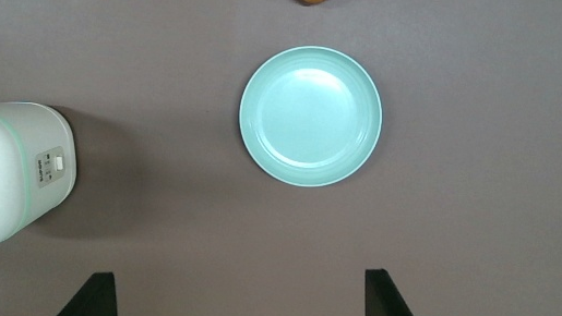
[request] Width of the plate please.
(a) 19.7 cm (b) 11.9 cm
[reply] a
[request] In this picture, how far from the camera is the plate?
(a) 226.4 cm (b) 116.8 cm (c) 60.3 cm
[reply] c
